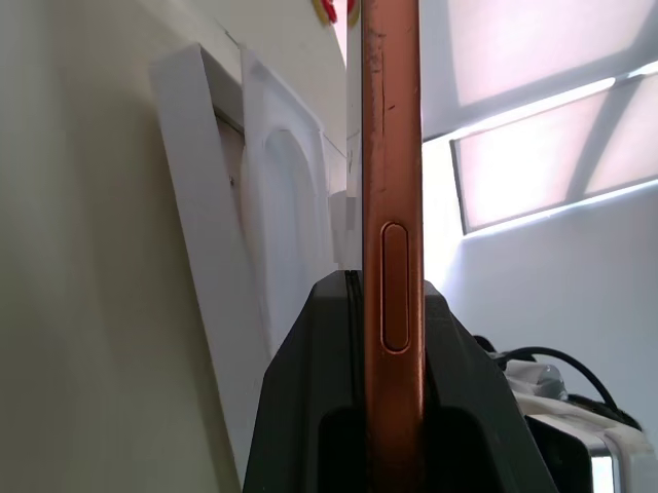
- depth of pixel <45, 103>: 13cm
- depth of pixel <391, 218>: 6cm
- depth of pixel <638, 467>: 15cm
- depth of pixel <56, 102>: 13cm
